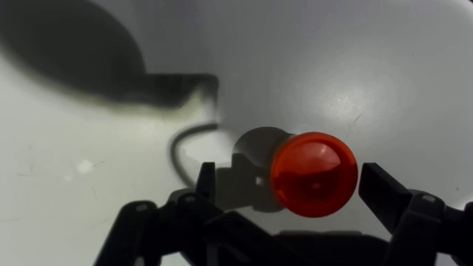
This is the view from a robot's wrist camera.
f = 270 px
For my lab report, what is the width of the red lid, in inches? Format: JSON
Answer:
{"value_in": 2.0}
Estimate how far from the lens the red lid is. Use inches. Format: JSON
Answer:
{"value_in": 6.5}
